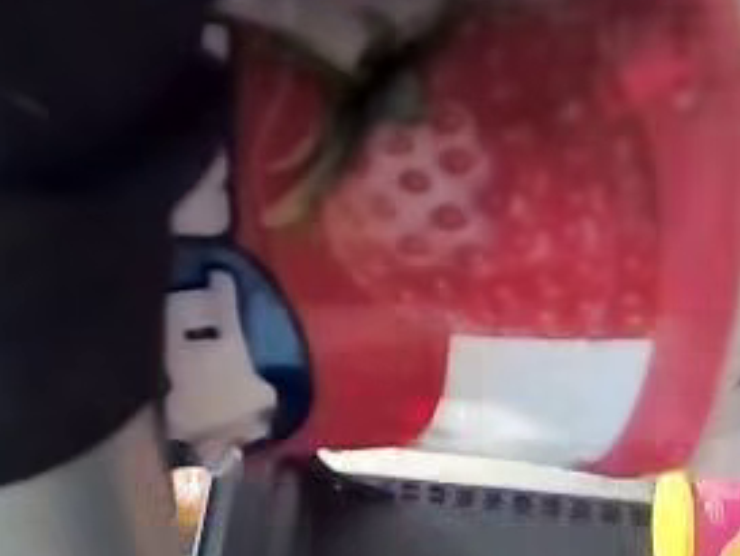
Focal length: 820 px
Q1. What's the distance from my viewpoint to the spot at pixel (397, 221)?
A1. The camera is 8.4 cm from the spot at pixel (397, 221).

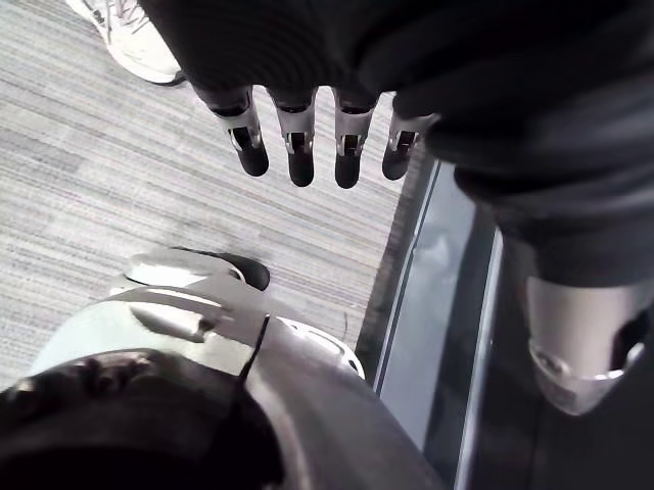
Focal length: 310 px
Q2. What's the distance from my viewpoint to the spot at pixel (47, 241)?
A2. The camera is 49.6 cm from the spot at pixel (47, 241).

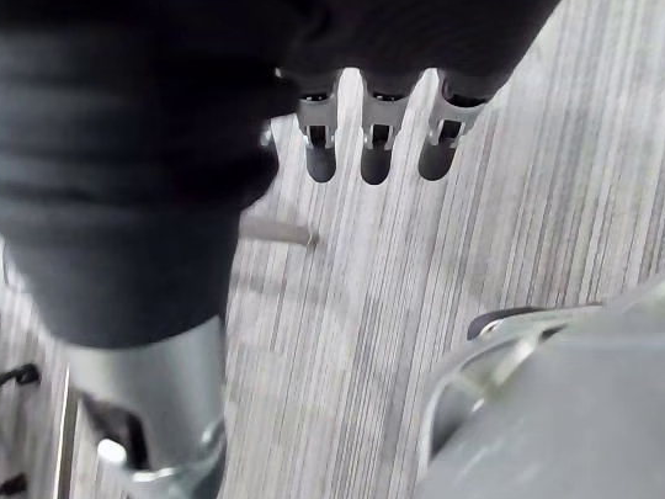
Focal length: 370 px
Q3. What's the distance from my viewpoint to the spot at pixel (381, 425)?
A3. The camera is 60.2 cm from the spot at pixel (381, 425).

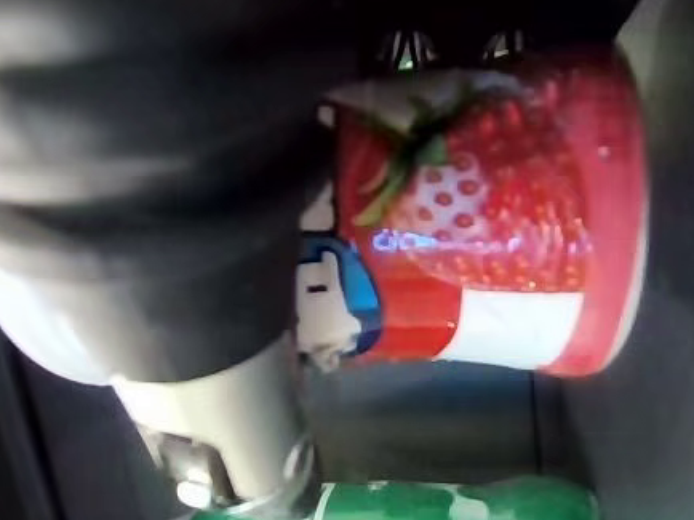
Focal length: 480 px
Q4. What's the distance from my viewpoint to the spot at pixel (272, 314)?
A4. The camera is 7.3 cm from the spot at pixel (272, 314).

